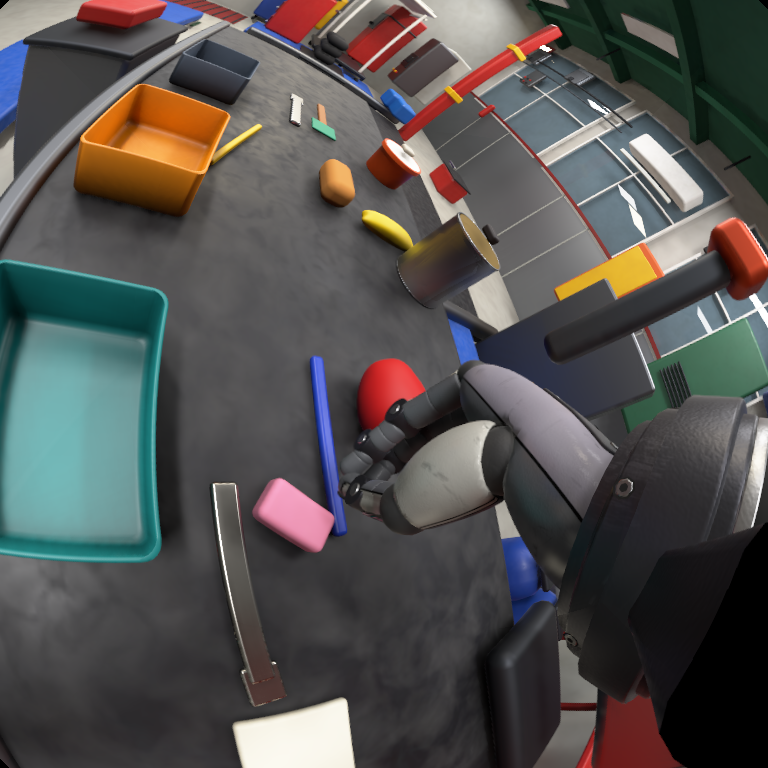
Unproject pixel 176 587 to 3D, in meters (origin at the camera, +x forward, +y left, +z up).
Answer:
(0.126, 0.113, -0.111)

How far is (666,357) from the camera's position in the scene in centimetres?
258.8

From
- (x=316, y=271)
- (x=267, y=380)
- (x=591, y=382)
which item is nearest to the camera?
(x=267, y=380)

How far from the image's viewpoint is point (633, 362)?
1710 millimetres

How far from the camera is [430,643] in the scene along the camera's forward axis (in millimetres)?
225

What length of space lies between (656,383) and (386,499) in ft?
12.866

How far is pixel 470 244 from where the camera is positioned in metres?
0.344

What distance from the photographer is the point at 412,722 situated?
17.1 centimetres

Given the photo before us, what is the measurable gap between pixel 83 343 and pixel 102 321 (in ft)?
0.059

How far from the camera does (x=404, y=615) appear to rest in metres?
0.221

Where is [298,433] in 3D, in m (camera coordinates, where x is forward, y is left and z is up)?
(0.225, 0.061, -0.035)

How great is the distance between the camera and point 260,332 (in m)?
0.231

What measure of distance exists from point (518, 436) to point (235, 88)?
1.668 feet

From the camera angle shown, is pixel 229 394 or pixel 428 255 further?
pixel 428 255

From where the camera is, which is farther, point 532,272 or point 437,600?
point 532,272

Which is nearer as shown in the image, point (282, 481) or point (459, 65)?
point (282, 481)

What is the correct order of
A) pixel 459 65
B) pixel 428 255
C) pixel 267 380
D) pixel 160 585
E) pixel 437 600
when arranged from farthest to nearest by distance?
1. pixel 459 65
2. pixel 428 255
3. pixel 437 600
4. pixel 267 380
5. pixel 160 585

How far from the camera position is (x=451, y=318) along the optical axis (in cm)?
226.0

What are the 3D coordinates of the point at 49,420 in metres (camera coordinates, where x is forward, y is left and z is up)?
(0.104, 0.176, -0.019)

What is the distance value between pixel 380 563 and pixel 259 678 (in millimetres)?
130

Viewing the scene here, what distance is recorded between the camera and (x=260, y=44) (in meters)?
0.457

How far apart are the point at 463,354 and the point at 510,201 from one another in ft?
14.350

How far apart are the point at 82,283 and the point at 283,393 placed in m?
0.155
